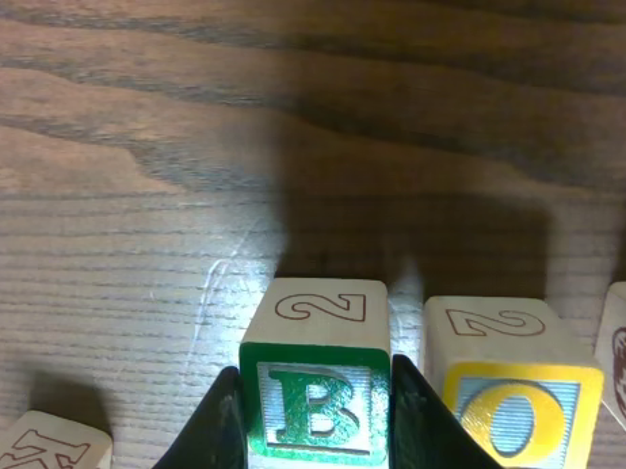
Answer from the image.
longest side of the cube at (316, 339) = 4.0 cm.
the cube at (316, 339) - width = 2.9 cm.
